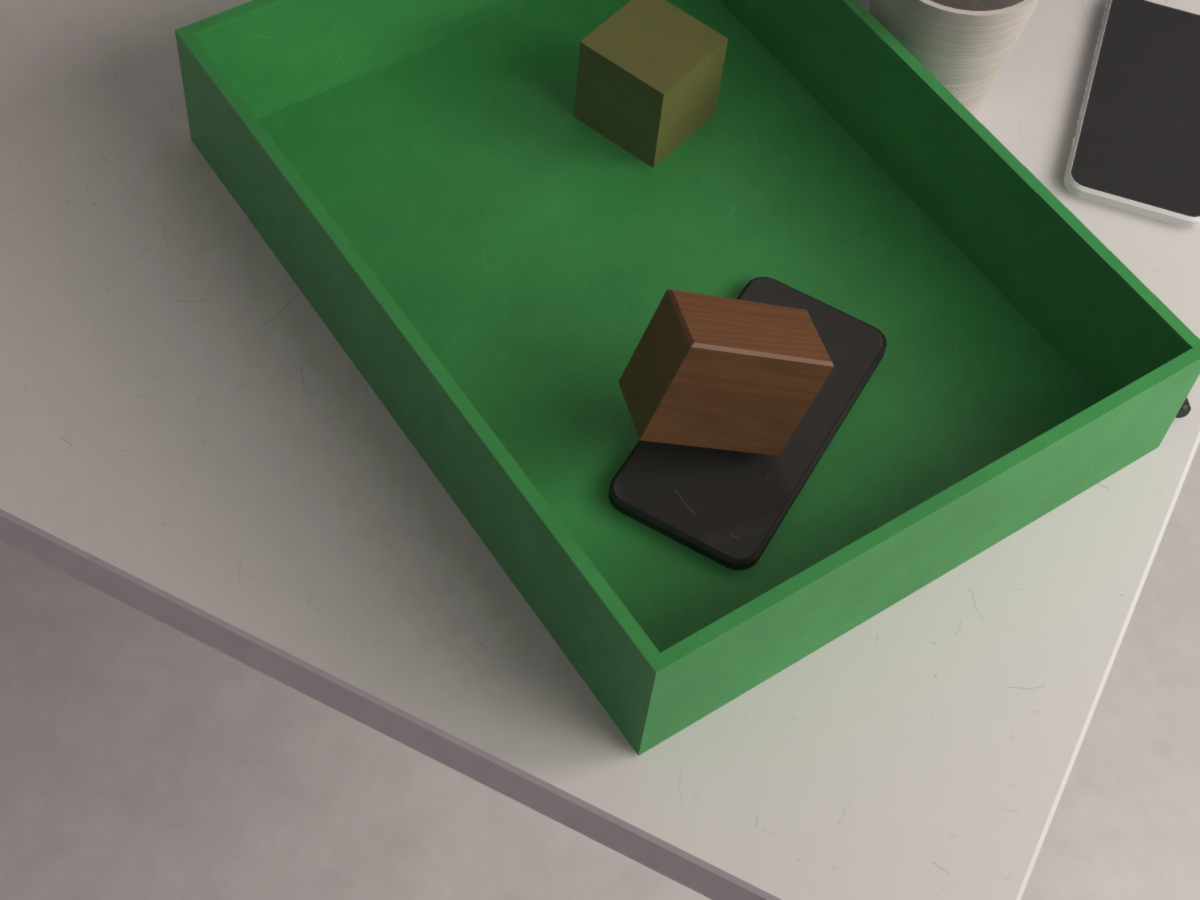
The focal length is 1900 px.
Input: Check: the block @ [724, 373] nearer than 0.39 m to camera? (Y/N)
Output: N.
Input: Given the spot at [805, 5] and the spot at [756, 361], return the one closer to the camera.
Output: The spot at [756, 361].
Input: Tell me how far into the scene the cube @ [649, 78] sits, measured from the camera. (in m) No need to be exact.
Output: 0.93 m.
